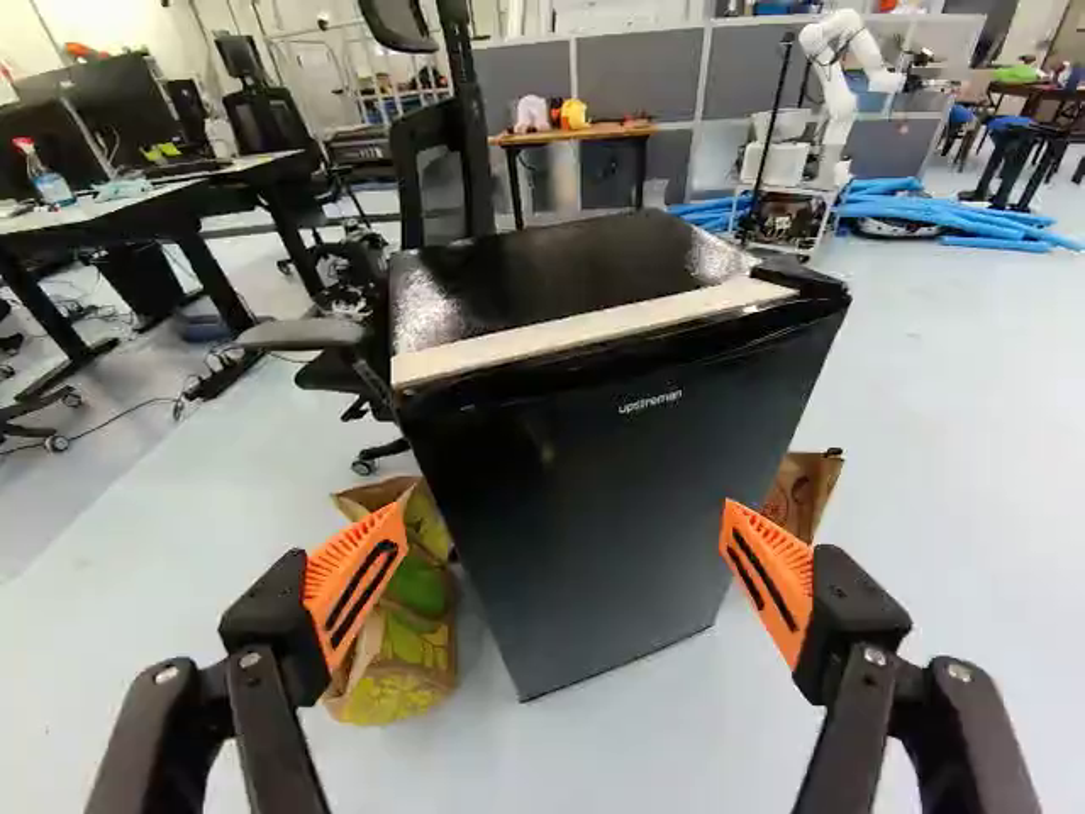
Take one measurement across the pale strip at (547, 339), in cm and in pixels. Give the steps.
Actual size ≈ 41.1 cm
Opposite edges: (392, 376), (778, 286)
Size in pixels = sqrt((778 - 392)^2 + (376 - 286)^2) = 396 px
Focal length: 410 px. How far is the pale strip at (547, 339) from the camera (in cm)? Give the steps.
Distance = focal length * actual size / size in pixels = 410 * 41.1 / 396 = 42.6 cm
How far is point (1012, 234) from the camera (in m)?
2.413
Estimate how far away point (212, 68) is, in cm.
521.4
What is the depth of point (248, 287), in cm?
283.0
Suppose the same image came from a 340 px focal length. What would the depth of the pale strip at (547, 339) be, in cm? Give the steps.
Distance = focal length * actual size / size in pixels = 340 * 41.1 / 396 = 35.3 cm
